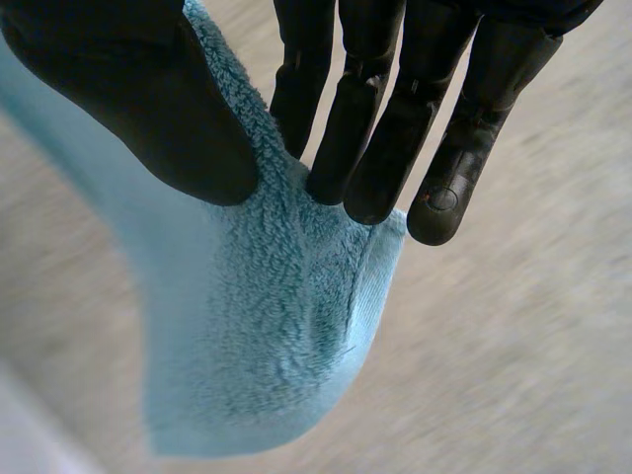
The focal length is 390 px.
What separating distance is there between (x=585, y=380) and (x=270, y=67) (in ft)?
2.35

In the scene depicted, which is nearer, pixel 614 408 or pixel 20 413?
pixel 20 413

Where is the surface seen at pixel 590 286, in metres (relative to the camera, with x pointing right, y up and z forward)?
(0.457, -0.088, 0.635)

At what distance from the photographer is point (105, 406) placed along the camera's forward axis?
55.9 cm

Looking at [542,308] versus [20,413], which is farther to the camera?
[542,308]

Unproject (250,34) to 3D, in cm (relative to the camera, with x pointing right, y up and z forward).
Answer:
(-10.0, 32.1, 62.2)

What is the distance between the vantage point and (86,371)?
1.838ft

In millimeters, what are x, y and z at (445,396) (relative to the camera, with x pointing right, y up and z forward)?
(208, -254, 604)

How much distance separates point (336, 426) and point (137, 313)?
341mm

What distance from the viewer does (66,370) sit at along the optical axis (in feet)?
1.83

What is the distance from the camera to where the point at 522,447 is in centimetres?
60.9

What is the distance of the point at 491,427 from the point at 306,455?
293 millimetres

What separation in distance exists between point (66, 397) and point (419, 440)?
1.727 feet

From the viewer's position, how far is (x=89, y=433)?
1.817 feet

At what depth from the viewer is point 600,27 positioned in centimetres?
66.9

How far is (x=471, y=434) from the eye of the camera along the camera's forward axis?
0.60 meters

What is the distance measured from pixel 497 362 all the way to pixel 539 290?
13.6cm

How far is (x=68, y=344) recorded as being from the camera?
0.56 m

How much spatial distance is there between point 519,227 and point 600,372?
270 mm

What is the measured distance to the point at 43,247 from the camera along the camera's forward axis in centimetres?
57.0
